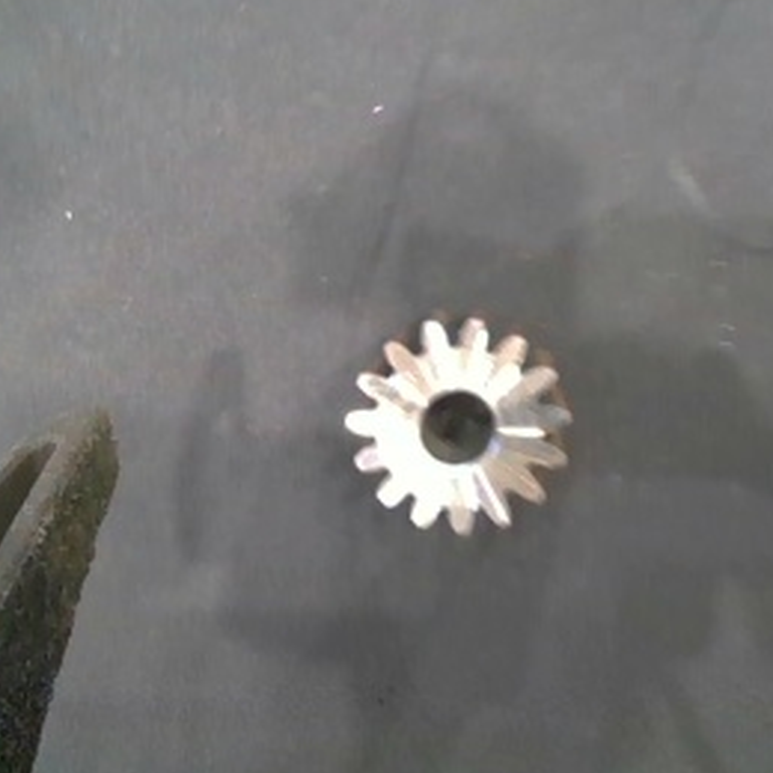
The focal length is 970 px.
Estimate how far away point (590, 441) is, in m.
0.209
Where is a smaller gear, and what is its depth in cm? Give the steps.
Position in the image: (465, 414)
Endpoints: (410, 514), (506, 336)
Size in pixels = sqrt((506 - 410)**2 + (514 - 336)**2) = 202 px
Physical size ~ 3.9 cm
Depth = focal length * physical size / size in pixels = 970 * 3.9 / 202 = 18.7 cm
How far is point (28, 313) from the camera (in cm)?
21.4
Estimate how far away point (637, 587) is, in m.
0.217
